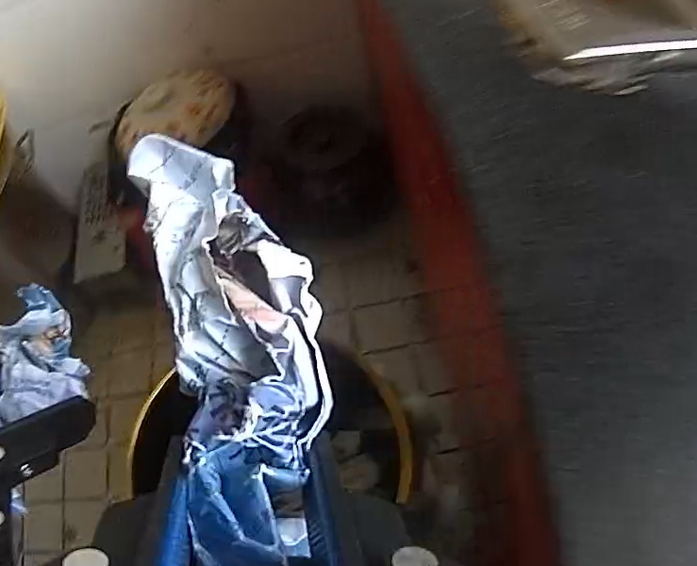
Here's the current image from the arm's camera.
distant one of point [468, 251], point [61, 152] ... Point [61, 152]
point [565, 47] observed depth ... 25.5 cm
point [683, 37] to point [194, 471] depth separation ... 15.1 cm
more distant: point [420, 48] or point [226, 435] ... Point [420, 48]
